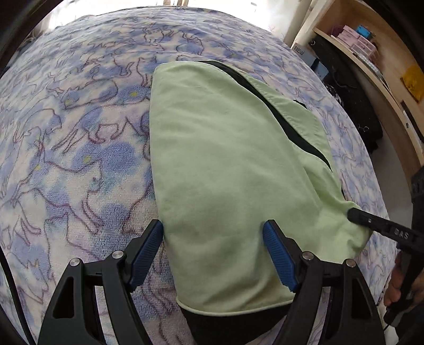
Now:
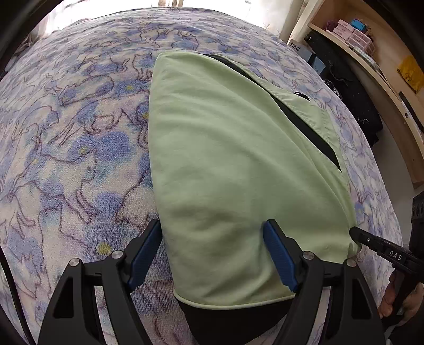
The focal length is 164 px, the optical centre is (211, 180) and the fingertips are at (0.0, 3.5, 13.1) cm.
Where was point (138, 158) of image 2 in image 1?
[143, 171]
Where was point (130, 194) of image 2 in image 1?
[136, 206]
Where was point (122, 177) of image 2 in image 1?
[128, 190]
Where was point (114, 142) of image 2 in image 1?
[119, 153]
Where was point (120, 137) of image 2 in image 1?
[125, 148]
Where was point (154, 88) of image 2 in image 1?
[153, 102]
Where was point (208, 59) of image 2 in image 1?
[209, 68]
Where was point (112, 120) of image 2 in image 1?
[117, 129]
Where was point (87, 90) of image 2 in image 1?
[91, 94]
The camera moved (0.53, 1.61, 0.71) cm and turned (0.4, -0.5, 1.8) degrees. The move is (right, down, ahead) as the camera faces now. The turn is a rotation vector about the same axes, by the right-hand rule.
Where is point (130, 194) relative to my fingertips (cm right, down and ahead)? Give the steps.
Same point in image 1: (136, 206)
Lens distortion: too large to triangulate
Depth ~ 14.0 cm
Right of the camera ~ -7.6 cm
Down from the camera ~ 1.3 cm
From the fingertips = (right, down, depth) - fingertips = (-7.6, 1.3, 14.0) - (0.0, 3.5, 13.1) = (-7.6, -2.2, 0.9) cm
Would closing now pinch that exact spot? no
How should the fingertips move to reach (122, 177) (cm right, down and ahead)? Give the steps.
Same point in image 1: (128, 190)
Lens distortion: noticeable, but triangulation still works here
With the camera's turn undone = (128, 190) rotated by (-0.4, 0.5, -1.8) degrees = (130, 194)
Parallax in y = 194 - 177 = 17 px
Pixels from centre = 194 - 180 = 14 px
Depth = (focal length * move down - pixels from centre * move ahead) / parallax = (164 * 1.61 - 14 * 0.71) / 17 = (264.04 - 9.94) / 17 = 254.1 / 17 = 14.9 cm
Right of the camera ~ -9.0 cm
Down from the camera ~ -0.2 cm
From the fingertips = (right, down, depth) - fingertips = (-9.0, -0.2, 14.9) - (0.0, 3.5, 13.1) = (-9.0, -3.7, 1.8) cm
Would closing now pinch that exact spot? no
